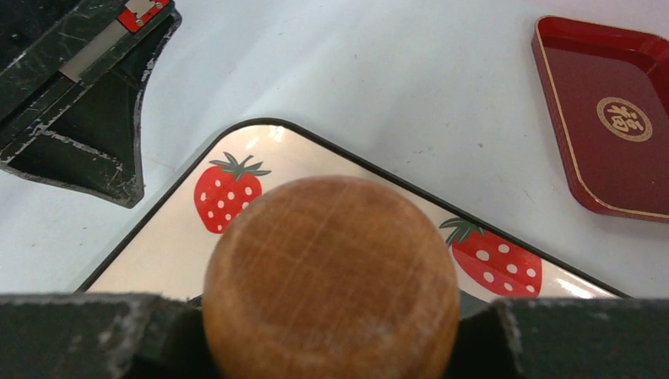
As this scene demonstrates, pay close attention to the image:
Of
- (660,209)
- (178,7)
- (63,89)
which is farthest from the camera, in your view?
(178,7)

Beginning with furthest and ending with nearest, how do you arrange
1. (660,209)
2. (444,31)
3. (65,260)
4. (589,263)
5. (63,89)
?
(444,31)
(660,209)
(589,263)
(65,260)
(63,89)

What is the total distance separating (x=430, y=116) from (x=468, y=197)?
3.32 inches

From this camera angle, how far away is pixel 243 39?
348 mm

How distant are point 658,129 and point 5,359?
18.77 inches

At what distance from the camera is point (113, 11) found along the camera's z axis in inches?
5.25

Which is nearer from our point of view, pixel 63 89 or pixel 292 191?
pixel 292 191

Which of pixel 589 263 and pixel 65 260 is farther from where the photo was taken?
pixel 589 263

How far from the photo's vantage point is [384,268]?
6.2 centimetres

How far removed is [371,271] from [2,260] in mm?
270

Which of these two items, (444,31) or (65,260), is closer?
(65,260)

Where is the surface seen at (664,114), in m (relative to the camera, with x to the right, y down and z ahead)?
(0.336, -0.076, 0.362)

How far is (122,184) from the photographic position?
0.667 feet

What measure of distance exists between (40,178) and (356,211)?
0.168m

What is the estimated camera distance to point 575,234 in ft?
0.923

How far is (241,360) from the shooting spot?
5.5 cm

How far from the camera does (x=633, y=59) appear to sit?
0.404 m

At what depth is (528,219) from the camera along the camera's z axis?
0.927 ft

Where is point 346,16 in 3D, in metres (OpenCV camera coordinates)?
(0.013, -0.181, 0.382)

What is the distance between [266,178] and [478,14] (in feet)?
1.043

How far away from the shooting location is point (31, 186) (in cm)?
25.2

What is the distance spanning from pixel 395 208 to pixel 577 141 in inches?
13.18

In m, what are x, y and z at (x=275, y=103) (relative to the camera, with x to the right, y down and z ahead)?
(-0.050, -0.073, 0.313)
